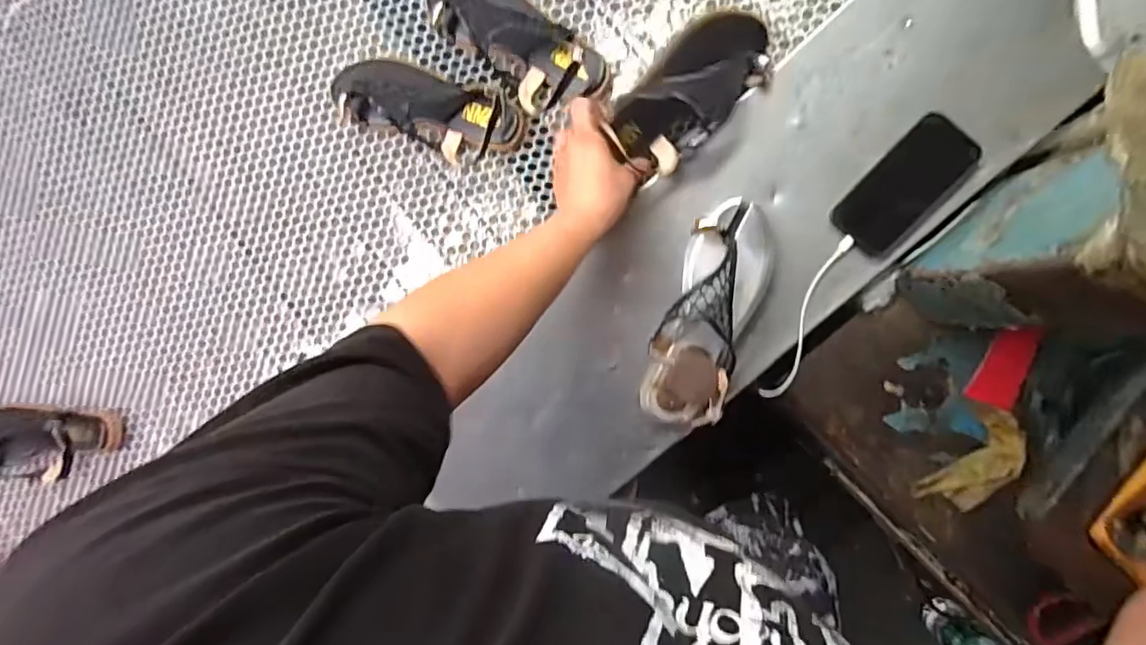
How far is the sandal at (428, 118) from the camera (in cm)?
64.5
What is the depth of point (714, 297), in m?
0.545
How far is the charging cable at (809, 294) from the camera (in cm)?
60.5
